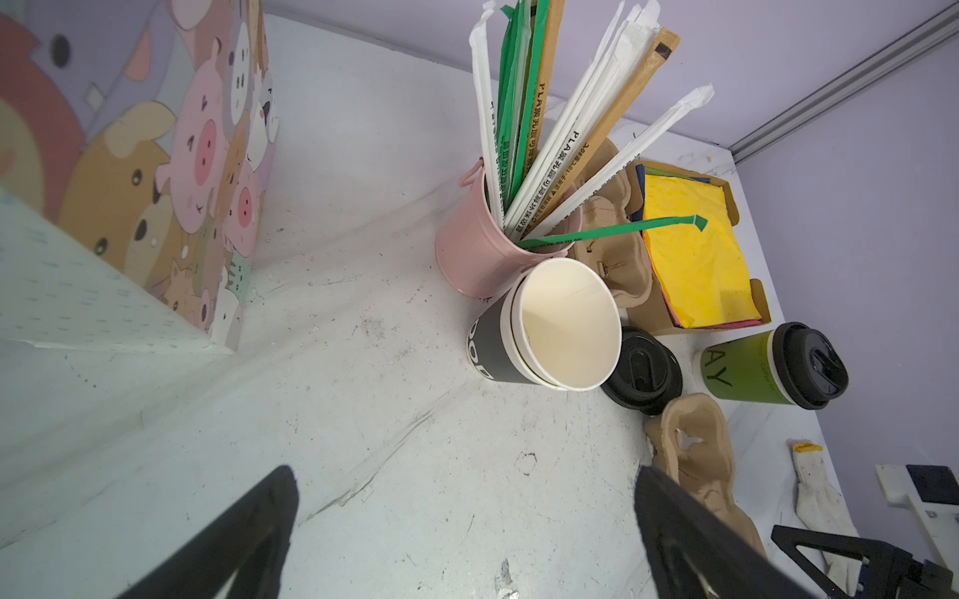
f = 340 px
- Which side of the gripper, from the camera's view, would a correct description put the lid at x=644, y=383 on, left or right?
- Right.
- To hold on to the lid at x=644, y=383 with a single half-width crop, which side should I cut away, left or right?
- Left.
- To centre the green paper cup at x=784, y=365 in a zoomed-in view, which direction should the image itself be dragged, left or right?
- Left.
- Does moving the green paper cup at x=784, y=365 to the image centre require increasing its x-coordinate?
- No.
